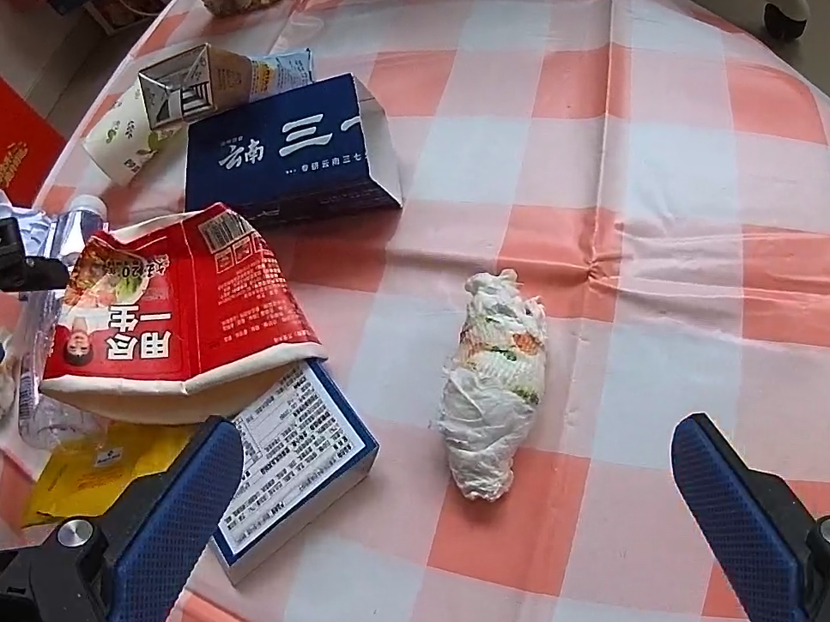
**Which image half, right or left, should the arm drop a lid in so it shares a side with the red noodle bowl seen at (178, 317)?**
left

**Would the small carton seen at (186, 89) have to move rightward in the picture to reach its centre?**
yes

